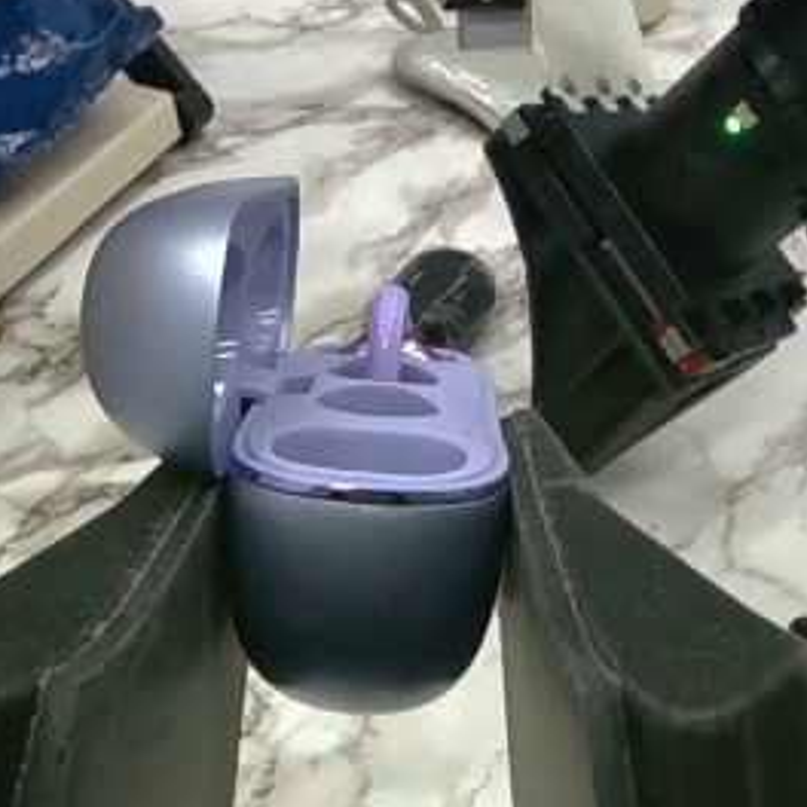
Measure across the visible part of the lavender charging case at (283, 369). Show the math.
Physical span ≈ 5.3 cm
Edge pixels: (181, 194), (461, 675)
Span in the image = √((461 - 181)² + (675 - 194)²) = 557 px
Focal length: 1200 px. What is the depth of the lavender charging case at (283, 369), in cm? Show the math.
Depth = focal length × physical span / span in the image = 1200 × 5.3 / 557 = 11.4 cm
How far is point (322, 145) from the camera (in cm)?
58.9
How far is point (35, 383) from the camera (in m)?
0.441
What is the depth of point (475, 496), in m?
0.109
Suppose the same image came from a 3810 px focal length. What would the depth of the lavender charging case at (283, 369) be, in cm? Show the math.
Depth = focal length × physical span / span in the image = 3810 × 5.3 / 557 = 36.3 cm
